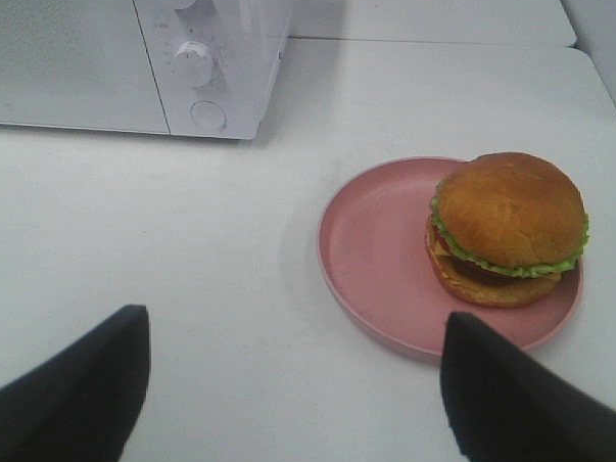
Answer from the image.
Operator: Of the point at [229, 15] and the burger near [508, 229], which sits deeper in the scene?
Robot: the point at [229, 15]
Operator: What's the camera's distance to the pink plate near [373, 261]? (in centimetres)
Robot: 43.1 cm
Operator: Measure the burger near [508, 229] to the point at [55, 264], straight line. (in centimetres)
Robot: 36.7 cm
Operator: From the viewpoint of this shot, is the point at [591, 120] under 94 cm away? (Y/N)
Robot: Y
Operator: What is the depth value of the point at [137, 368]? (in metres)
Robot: 0.109 m
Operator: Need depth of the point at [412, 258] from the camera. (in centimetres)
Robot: 43.1 cm
